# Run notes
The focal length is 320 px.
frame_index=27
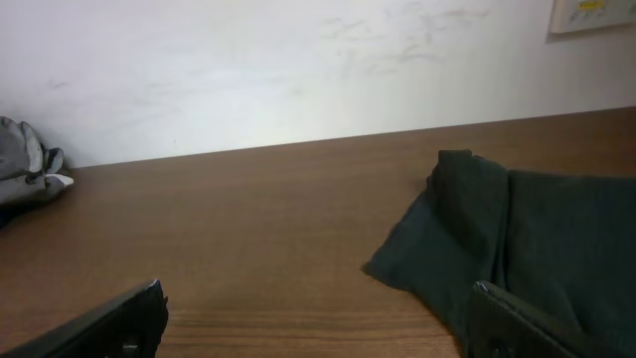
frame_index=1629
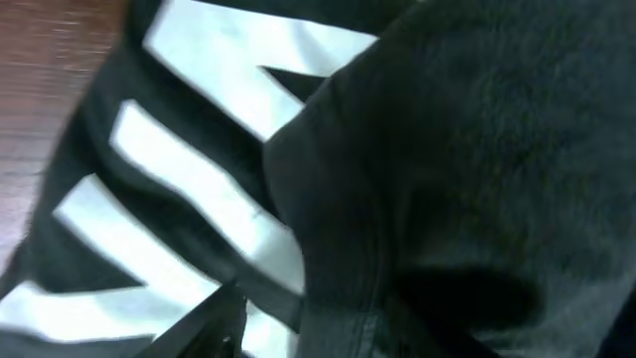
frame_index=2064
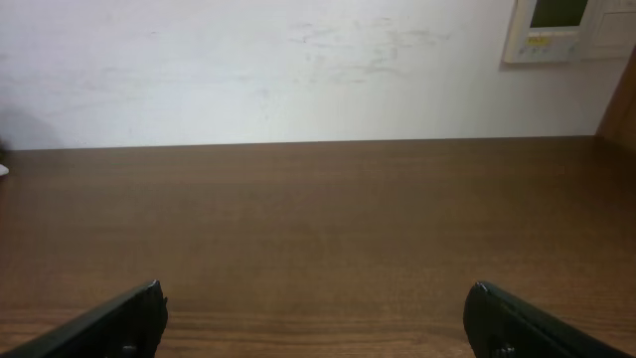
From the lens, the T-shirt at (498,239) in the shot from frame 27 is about 31.1cm away.
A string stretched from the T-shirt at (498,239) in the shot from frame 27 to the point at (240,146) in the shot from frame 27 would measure 48.2cm.
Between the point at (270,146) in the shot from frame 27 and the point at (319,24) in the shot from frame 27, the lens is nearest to the point at (319,24) in the shot from frame 27.
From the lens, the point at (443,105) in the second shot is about 8.3cm away.
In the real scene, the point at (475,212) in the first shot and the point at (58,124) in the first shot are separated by 76.4cm, point to point.
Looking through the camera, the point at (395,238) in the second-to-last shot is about 8.9cm away.
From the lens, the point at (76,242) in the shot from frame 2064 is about 38.5cm away.
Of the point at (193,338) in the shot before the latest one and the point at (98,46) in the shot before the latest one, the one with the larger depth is the point at (98,46) in the shot before the latest one.
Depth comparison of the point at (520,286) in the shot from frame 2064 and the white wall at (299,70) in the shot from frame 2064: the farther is the white wall at (299,70) in the shot from frame 2064.
